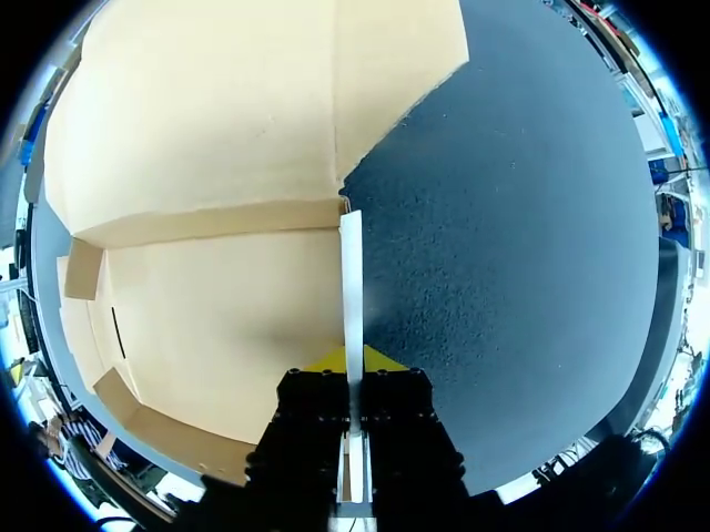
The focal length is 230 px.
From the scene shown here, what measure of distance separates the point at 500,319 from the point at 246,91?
0.19 m

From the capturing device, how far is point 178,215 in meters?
0.10

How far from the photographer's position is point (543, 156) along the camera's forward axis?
0.322ft

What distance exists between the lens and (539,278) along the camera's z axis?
10.4cm

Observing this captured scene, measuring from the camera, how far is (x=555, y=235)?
0.335 feet

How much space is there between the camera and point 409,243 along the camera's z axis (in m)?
0.10

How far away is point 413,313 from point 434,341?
19 millimetres

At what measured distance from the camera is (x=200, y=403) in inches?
4.29

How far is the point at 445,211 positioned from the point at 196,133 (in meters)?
0.14

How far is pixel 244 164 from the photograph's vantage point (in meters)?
0.09

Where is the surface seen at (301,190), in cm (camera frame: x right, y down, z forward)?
(-2.5, -3.4, 9.8)

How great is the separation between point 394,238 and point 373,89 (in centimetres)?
7.9

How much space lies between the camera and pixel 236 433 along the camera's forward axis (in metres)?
0.11

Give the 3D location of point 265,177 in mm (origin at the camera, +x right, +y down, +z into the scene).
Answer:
(-42, -41, 96)

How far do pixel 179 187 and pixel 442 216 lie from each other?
13.9cm

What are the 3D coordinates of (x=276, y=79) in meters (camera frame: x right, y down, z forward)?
(-0.045, -0.103, 0.092)

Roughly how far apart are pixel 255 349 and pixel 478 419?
14.1 centimetres

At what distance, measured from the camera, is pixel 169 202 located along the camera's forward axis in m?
0.10
